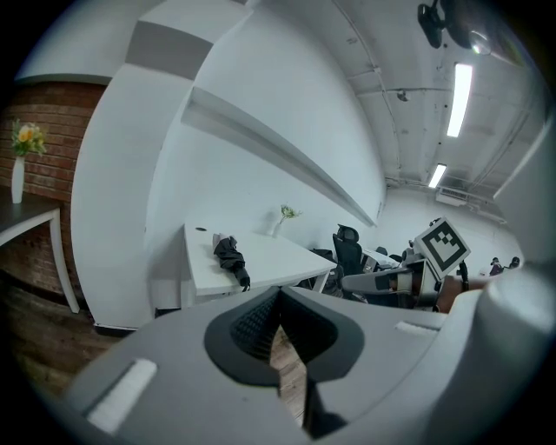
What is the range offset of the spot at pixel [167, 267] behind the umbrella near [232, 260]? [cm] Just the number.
30.3
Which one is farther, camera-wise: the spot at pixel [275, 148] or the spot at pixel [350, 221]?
spot at pixel [350, 221]
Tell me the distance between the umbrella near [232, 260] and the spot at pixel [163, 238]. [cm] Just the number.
61.5
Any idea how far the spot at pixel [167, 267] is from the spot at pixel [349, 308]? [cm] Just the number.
100.4
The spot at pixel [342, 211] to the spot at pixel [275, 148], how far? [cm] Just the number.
159.0
